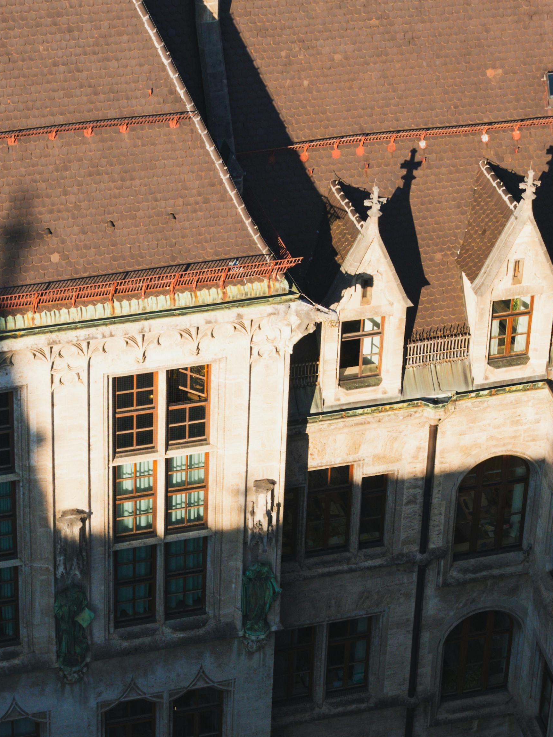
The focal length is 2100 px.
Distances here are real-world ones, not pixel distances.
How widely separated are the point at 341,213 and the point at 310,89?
379 centimetres

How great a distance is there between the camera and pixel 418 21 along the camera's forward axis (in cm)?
5855

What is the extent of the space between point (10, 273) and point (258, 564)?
36.1 feet

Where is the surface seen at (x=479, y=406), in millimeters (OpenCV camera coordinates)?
(5561, 1053, 57540)

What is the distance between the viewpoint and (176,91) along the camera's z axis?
51.3 meters

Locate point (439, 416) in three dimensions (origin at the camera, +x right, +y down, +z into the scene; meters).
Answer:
(4.41, 1.30, 56.86)

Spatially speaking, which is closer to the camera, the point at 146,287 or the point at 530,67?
the point at 146,287

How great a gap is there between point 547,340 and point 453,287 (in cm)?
296

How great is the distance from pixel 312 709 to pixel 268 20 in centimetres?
1965

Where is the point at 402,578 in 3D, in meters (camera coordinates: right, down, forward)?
(3.55, 5.93, 59.22)

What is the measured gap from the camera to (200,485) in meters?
54.8

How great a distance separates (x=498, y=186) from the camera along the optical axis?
56.7 meters

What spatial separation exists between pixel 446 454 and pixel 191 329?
10.1m

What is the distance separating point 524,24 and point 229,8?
8.50m

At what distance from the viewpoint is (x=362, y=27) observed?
191 ft

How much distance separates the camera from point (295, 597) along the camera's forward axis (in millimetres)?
58625

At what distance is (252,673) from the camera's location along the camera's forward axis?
57276 millimetres

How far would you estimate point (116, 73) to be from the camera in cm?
5116

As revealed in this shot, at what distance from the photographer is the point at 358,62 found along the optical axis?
2276 inches

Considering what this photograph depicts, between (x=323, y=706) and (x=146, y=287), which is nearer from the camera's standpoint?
(x=146, y=287)
